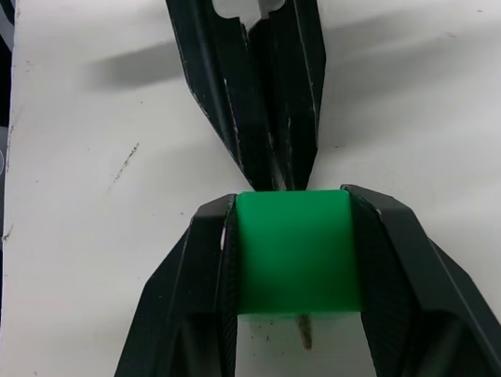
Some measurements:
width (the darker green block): 2.6 centimetres
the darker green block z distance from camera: 8.3 centimetres
